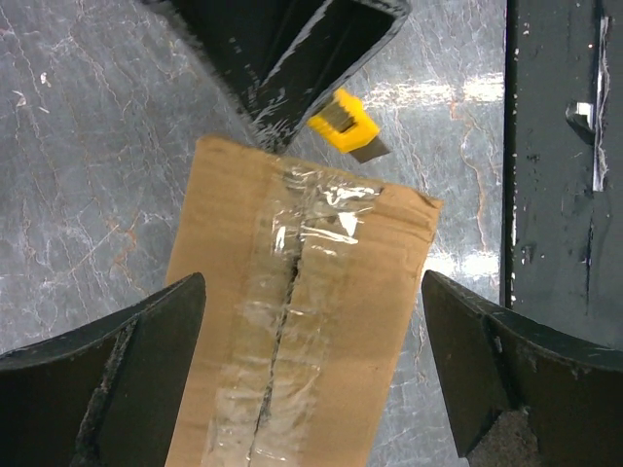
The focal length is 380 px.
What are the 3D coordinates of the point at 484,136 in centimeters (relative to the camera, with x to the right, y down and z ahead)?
(12.9, -7.6, 29.3)

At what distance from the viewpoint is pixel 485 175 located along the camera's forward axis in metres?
0.298

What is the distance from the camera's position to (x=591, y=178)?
0.295m

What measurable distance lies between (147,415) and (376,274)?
10.4 centimetres

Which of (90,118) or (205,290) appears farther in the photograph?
(90,118)

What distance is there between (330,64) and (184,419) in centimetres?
16.2

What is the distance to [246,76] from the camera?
12.3 centimetres

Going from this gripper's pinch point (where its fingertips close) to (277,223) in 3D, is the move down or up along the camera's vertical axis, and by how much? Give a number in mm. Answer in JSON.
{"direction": "up", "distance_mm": 24}

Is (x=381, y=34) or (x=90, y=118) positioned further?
(x=90, y=118)

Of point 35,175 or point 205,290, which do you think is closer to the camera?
point 205,290

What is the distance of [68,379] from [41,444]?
0.010 m

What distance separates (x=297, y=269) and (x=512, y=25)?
25.7 centimetres

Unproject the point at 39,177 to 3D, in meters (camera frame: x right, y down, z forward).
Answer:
(-0.219, -0.045, 0.298)

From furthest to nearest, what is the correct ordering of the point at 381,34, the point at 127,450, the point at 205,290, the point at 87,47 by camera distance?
the point at 87,47 > the point at 205,290 > the point at 381,34 > the point at 127,450

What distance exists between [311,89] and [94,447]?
4.75 inches

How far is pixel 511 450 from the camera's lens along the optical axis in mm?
83

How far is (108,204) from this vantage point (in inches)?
11.85

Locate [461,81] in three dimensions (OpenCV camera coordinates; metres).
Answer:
(0.110, -0.117, 0.288)

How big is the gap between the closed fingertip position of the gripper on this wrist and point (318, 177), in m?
0.045

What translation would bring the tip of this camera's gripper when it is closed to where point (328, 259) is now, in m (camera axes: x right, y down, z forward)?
(0.007, -0.008, 0.020)

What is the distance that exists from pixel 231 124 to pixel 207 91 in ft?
0.097

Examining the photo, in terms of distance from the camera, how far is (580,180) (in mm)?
295

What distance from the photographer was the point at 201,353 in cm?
17.1

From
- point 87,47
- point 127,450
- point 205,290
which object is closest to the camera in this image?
point 127,450

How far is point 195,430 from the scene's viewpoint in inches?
6.84

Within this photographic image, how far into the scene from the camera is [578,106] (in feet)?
0.944

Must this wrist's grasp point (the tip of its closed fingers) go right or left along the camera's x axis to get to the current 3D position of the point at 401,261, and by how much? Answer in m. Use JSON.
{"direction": "right", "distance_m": 0.039}
